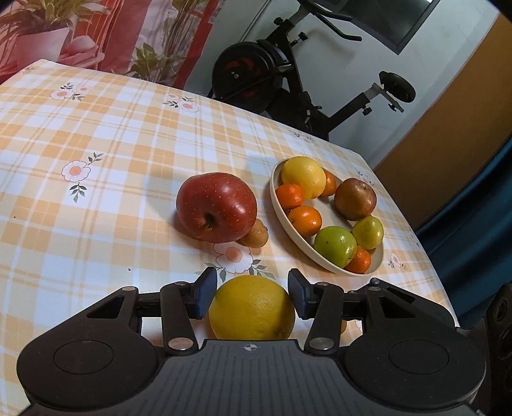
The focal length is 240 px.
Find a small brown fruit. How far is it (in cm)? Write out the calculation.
Pixel: (257, 235)
Opposite edges: (247, 246), (265, 226)
Size in the image = sqrt((265 - 247)^2 + (246 - 226)^2) = 27 px
Physical size: about 2.5 cm
Depth = focal length * physical size / size in the image = 240 * 2.5 / 27 = 22.2 cm
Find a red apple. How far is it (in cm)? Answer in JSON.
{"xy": [216, 206], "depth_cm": 17.7}
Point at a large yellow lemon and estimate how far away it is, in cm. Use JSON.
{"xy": [252, 308], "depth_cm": 11.5}
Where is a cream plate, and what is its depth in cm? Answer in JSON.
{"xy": [282, 220], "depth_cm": 25.0}
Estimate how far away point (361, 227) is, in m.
0.301
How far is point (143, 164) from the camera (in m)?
0.231
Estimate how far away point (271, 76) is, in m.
1.119
